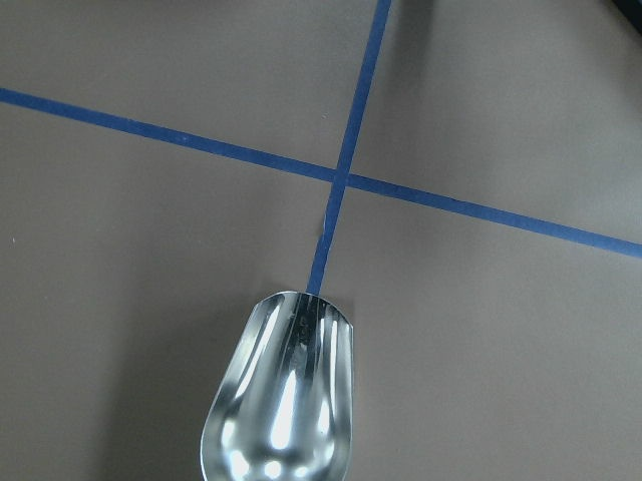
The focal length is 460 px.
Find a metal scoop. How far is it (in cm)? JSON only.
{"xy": [279, 418], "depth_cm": 30.6}
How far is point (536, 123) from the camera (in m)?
0.35
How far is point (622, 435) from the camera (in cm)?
34.5
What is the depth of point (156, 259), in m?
0.34
